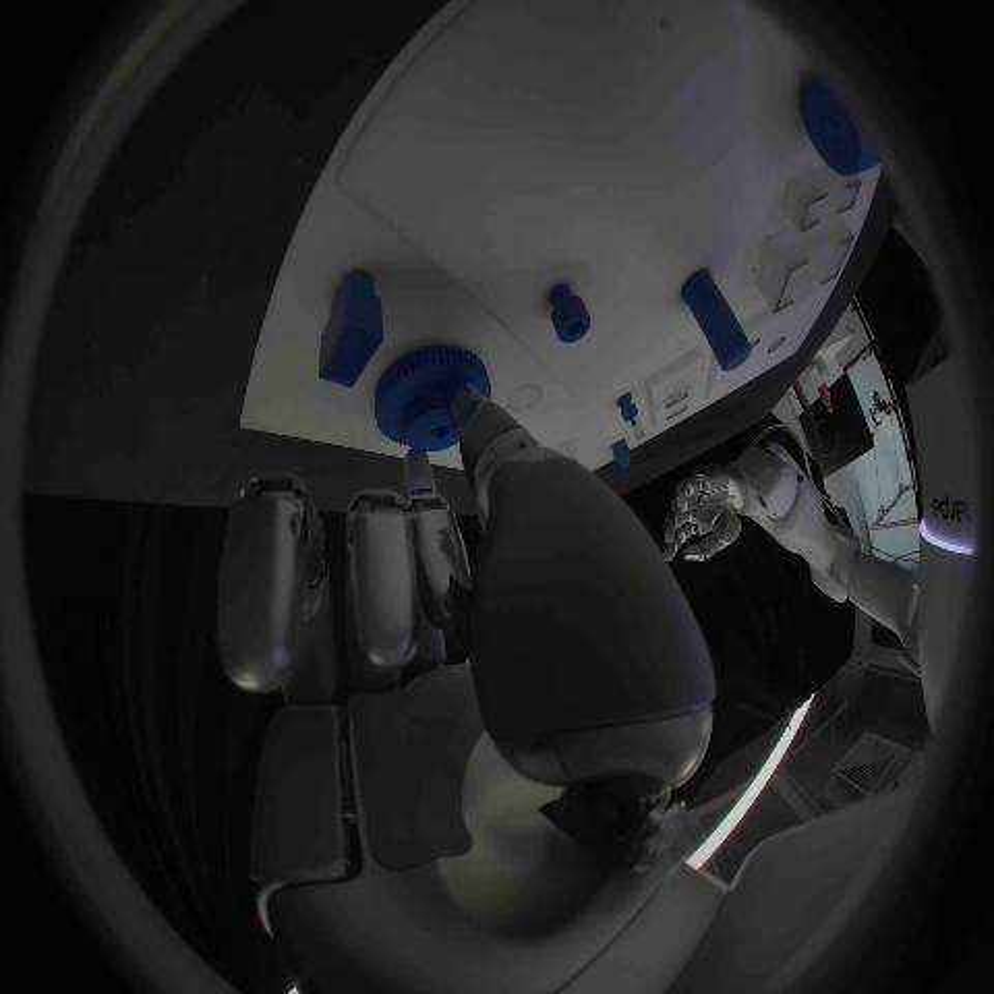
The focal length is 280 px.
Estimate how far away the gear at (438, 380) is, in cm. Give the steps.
Physical size ≈ 5.4 cm
Opposite edges: (395, 440), (462, 348)
Size in pixels = √((462 − 395)² + (440 − 348)²) = 114 px
Distance from the camera = focal length × physical size ÷ size in pixels = 280 × 5.4 ÷ 114 = 13.3 cm
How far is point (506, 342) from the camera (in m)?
0.128
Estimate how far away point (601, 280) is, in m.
0.093
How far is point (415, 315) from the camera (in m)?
0.100
